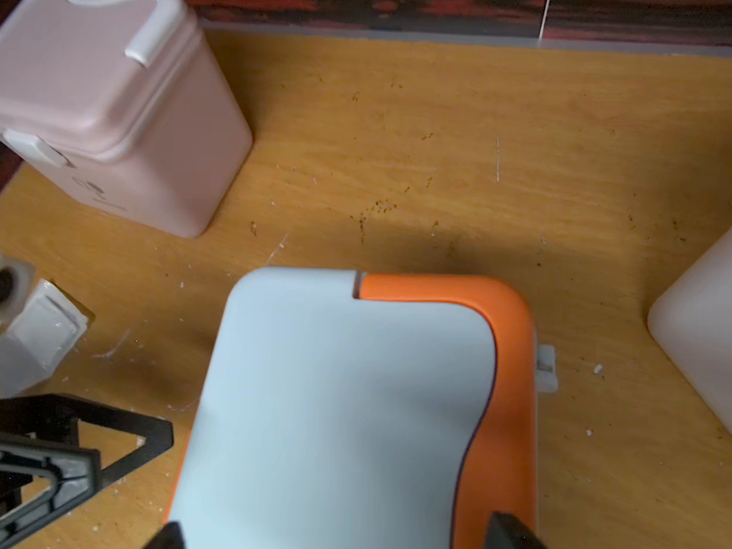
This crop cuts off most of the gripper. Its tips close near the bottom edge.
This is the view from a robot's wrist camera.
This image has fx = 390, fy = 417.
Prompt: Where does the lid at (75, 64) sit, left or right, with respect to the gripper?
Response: My answer: left.

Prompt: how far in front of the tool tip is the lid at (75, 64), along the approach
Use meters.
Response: The lid at (75, 64): 0.330 m.

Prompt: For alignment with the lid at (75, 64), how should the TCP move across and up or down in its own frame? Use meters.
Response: Move the gripper 0.225 m to the left and 0.117 m up.

